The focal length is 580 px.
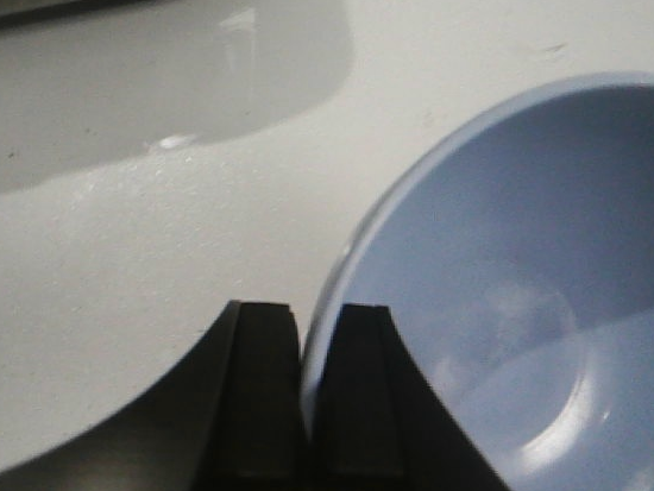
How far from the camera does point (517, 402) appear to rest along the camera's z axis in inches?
6.77

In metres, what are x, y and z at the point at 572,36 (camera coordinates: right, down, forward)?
(0.148, -0.127, 0.353)

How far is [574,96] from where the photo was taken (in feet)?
0.42

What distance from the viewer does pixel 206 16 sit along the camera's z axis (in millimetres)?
335

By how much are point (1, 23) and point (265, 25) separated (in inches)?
5.89

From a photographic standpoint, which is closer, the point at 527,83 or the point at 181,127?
the point at 181,127

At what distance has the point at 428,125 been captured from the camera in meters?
0.33

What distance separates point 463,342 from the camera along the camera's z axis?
0.17m

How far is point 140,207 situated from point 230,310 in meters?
0.21

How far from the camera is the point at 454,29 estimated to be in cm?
34.8

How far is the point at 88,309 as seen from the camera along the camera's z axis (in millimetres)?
293

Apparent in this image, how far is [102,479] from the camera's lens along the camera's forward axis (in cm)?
6.5

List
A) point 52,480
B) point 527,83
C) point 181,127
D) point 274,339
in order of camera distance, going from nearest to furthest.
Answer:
point 52,480 → point 274,339 → point 181,127 → point 527,83

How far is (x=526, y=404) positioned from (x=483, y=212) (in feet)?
0.20

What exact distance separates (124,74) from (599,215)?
0.26m

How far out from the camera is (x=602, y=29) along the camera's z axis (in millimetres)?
356

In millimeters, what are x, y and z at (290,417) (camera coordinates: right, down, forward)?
(-5, 25, 85)

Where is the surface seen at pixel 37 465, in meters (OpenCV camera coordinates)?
(-0.033, 0.025, 0.067)

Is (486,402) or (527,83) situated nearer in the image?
(486,402)

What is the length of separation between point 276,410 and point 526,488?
11.1 cm

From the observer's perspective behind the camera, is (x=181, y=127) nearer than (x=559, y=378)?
No

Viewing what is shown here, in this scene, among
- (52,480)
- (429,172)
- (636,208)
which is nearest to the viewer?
(52,480)

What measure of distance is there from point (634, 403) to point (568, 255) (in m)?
0.05
